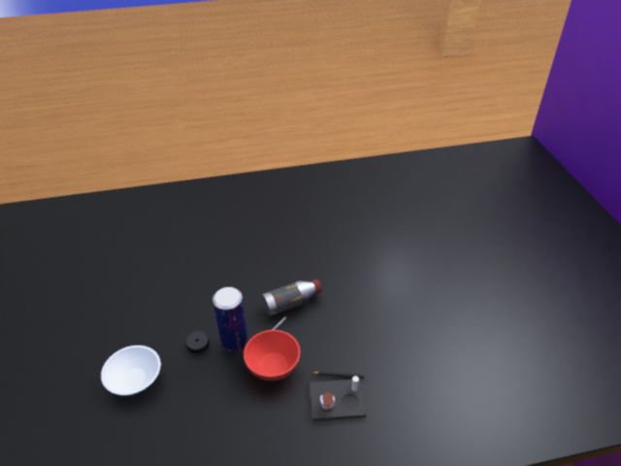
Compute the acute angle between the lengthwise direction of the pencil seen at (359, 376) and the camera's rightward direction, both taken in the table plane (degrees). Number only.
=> 5
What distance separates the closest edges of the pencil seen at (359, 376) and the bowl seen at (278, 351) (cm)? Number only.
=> 3.4
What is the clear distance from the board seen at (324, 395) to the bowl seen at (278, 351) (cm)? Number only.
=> 3.7
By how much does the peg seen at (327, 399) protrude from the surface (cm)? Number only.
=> 2.2
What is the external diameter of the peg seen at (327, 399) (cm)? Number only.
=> 2.5
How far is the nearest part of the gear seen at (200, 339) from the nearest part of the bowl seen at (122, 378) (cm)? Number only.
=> 5.8
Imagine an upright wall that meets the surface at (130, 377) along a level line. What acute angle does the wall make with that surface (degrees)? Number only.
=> 89
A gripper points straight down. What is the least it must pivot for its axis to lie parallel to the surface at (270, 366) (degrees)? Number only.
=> 90
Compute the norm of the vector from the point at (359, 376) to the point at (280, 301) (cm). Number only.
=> 21.8
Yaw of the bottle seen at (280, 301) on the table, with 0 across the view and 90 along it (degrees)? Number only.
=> 26
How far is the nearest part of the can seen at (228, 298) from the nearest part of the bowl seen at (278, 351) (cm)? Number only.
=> 2.0
